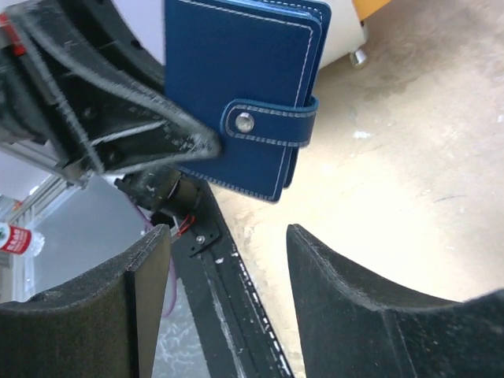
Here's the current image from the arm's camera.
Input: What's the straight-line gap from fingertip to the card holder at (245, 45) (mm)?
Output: The card holder at (245, 45) is 81 millimetres away.
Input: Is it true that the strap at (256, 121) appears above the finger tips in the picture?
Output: Yes.
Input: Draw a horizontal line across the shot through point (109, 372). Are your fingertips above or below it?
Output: The fingertips appear above point (109, 372) in the shot.
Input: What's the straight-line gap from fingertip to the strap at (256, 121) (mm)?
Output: The strap at (256, 121) is 55 millimetres away.
